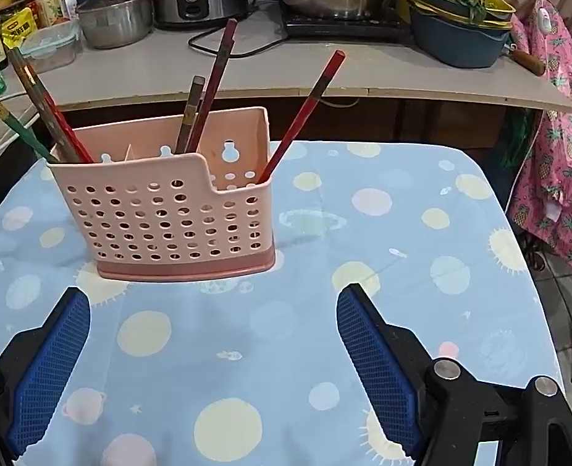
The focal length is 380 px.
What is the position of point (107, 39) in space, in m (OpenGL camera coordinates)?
(-0.391, 0.437, -0.717)

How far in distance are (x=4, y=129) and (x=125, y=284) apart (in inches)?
14.07

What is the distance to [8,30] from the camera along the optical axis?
67.8 cm

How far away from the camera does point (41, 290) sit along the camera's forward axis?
346 mm

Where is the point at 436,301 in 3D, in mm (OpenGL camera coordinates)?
(147, -67, -348)

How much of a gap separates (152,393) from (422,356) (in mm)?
262

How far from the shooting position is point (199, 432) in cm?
26.6

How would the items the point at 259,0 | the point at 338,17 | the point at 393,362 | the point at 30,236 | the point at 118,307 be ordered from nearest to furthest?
the point at 393,362 → the point at 118,307 → the point at 30,236 → the point at 338,17 → the point at 259,0

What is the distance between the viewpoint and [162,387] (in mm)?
290

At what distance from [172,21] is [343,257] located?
70.5cm

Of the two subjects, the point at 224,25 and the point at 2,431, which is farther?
the point at 224,25

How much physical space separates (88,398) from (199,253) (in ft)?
0.549

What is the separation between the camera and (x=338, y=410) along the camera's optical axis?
0.281 m

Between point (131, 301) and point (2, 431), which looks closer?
point (2, 431)

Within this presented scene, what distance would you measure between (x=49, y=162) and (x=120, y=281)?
147 millimetres

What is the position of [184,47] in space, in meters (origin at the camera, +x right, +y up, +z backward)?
(-0.203, 0.387, -0.713)

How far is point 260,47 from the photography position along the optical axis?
0.700 m

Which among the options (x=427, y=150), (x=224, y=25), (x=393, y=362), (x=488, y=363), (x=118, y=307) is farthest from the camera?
(x=224, y=25)

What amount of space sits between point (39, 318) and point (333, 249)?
31.1 centimetres

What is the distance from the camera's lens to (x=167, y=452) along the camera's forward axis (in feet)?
0.828

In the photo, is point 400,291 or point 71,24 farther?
point 71,24

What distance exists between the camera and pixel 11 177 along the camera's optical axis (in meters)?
0.540

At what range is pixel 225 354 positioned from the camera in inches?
12.38
